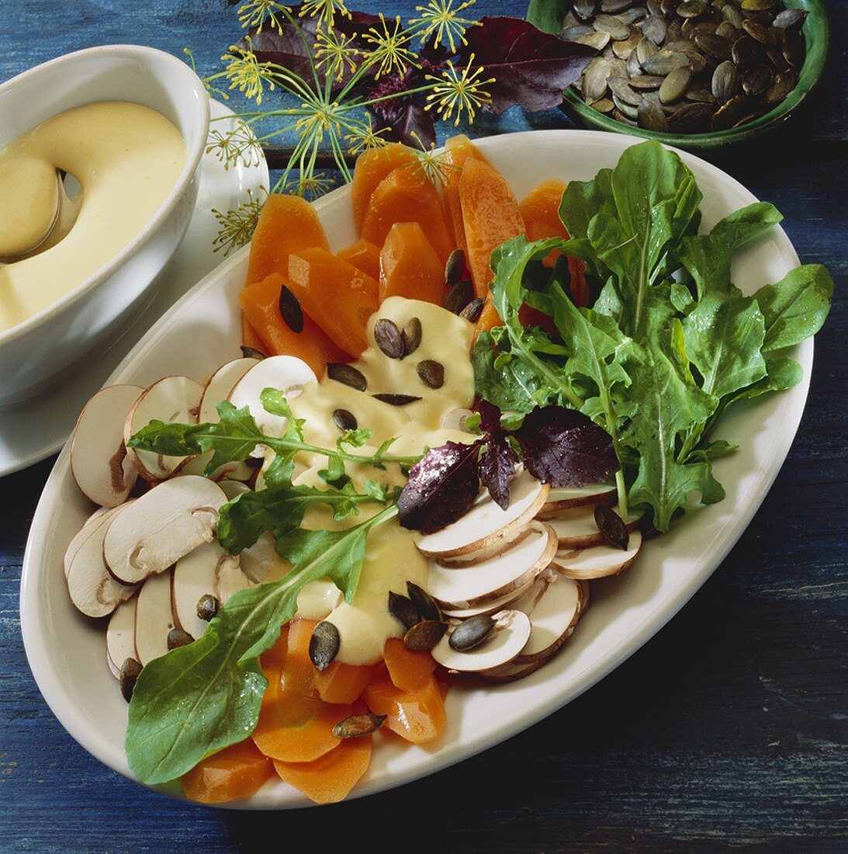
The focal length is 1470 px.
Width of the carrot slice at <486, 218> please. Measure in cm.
2.0 centimetres
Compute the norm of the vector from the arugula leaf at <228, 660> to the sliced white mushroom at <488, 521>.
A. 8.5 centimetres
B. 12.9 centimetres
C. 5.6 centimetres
A
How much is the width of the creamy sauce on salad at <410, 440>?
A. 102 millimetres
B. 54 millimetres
B
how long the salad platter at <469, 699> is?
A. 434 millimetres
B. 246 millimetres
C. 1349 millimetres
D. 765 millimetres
B
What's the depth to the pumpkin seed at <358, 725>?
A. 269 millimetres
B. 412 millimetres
B
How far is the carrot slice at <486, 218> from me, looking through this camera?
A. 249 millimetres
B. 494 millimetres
B
